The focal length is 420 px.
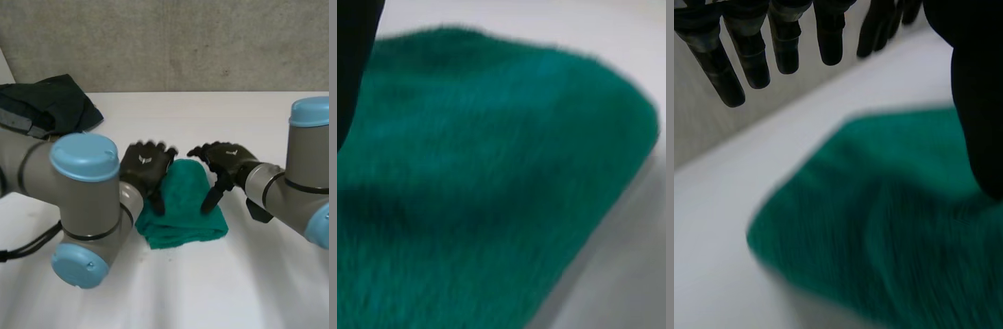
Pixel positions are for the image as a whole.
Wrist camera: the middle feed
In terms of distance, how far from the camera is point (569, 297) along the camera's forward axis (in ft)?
0.552

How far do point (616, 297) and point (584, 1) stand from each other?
0.456 m

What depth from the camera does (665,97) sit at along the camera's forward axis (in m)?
0.314

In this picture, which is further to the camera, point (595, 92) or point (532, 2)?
point (532, 2)

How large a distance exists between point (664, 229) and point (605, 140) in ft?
0.171

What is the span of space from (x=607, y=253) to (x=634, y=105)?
8.4cm

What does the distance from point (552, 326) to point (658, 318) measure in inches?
1.65

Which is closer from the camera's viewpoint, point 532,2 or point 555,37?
point 555,37

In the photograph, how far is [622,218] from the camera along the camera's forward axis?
0.665 feet

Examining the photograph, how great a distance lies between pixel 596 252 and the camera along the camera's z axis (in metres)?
0.186

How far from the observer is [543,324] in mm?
160

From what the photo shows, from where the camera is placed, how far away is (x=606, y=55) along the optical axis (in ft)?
1.230

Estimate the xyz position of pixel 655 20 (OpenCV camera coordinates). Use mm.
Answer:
(193, -181, 495)

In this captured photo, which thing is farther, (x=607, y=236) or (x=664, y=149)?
(x=664, y=149)

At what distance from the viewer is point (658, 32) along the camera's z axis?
1.481 feet

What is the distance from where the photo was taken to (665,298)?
0.168m

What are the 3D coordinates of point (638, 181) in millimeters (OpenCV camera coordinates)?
(76, 9, 226)

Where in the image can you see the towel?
[425, 224]
